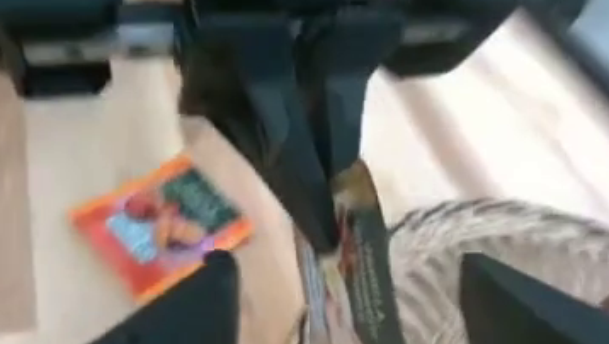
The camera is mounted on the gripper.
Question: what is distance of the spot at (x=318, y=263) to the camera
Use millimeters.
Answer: 185mm.

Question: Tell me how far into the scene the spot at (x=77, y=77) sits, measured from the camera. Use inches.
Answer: Close to 7.9in.

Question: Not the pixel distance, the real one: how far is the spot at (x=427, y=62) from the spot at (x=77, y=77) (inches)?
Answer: 5.9in or so.

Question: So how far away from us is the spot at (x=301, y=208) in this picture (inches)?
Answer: 7.0in from the camera.

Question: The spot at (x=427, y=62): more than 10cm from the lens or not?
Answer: yes

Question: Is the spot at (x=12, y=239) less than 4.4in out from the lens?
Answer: no

